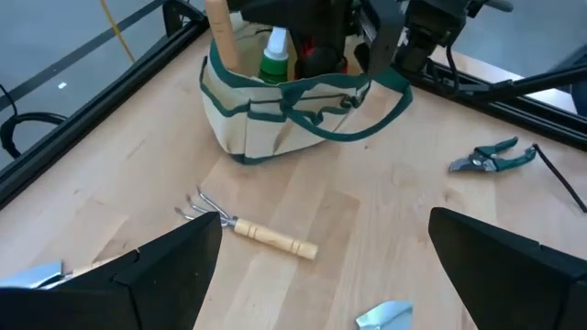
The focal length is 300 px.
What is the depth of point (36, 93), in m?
1.421
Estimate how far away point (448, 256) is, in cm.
9.5
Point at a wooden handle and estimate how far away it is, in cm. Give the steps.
Location: (248, 228)
Opposite edges: (235, 224), (315, 253)
Size in pixels = √((315 - 235)² + (253 - 224)²) = 85 px
Physical size ≈ 9.2 cm
Depth = focal length · physical size / size in pixels = 300 · 9.2 / 85 = 32.5 cm
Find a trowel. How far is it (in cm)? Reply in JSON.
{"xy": [388, 316], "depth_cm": 30.2}
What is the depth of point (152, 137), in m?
0.380
